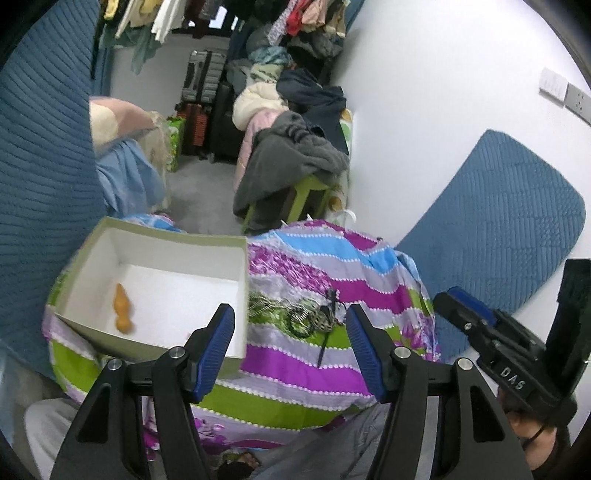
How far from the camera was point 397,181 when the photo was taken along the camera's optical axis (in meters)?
0.704

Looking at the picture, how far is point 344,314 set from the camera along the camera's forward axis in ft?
1.409

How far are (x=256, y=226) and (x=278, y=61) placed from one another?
1.129m

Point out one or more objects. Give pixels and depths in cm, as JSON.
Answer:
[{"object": "green stool", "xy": [306, 192], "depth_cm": 84.3}, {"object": "thin dark stick", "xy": [321, 357], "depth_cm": 34.5}]

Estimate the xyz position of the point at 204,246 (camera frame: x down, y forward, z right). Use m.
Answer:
(-0.002, 0.321, -0.127)

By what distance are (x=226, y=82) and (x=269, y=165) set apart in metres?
0.960

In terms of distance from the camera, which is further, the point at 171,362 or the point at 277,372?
the point at 277,372

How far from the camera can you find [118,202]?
39.7 cm

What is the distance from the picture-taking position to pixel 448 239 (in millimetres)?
447

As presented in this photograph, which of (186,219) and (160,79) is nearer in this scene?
(186,219)

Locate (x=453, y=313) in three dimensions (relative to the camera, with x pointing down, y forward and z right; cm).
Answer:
(5.0, 13.8, 12.5)

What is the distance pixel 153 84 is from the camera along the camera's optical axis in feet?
4.712

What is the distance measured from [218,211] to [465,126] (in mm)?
1192

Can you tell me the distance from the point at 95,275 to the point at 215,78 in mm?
1525

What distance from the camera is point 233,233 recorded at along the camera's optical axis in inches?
44.20

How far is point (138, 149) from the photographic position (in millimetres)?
475

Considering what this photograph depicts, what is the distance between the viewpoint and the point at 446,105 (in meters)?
0.464

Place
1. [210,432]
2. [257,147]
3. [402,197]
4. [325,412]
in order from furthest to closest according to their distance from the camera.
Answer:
[257,147]
[402,197]
[325,412]
[210,432]
